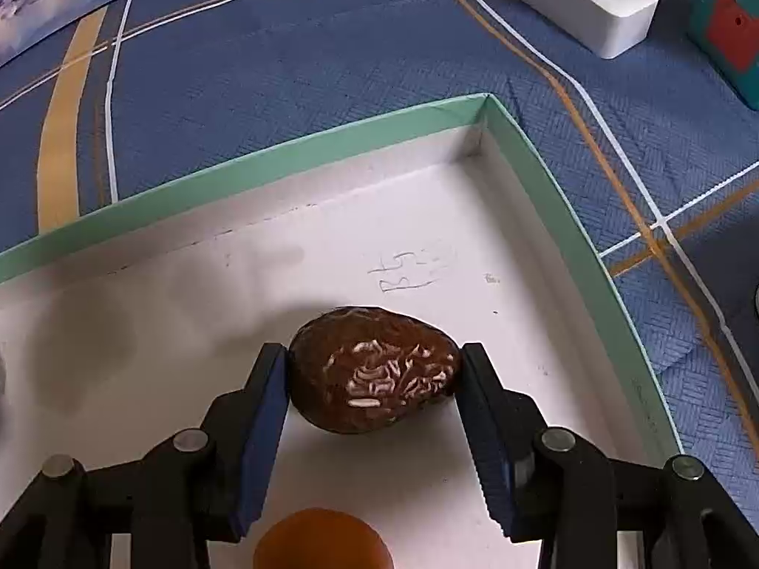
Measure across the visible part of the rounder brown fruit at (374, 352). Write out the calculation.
True span ≈ 3.1 cm
Opposite edges: (374, 307), (374, 430)
Span in the image = 430 - 307 = 123 px
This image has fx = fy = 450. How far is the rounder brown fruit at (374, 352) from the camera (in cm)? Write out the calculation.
Depth = focal length × true span / span in the image = 450 × 3.1 / 123 = 11.3 cm
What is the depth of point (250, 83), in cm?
19.4
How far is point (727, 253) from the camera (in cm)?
13.8
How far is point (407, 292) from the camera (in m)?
0.144
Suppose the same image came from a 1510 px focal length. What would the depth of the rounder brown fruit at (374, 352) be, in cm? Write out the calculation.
Depth = focal length × true span / span in the image = 1510 × 3.1 / 123 = 38.1 cm
